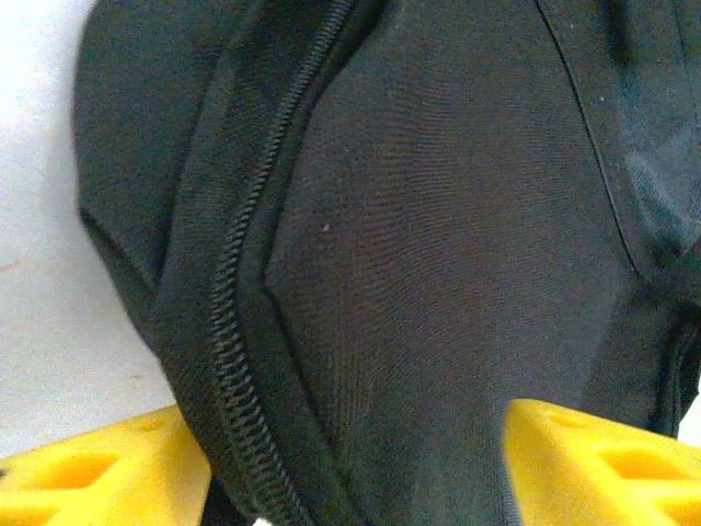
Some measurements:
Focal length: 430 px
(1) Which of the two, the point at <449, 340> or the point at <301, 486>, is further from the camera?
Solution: The point at <449, 340>
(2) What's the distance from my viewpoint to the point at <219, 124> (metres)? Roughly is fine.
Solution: About 0.08 metres
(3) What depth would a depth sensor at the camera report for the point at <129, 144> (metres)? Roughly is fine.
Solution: About 0.09 metres
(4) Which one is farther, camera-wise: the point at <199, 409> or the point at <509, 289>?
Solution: The point at <509, 289>
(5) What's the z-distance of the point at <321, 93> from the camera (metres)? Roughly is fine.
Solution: About 0.08 metres
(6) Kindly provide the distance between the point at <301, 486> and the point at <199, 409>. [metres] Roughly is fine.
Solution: About 0.02 metres
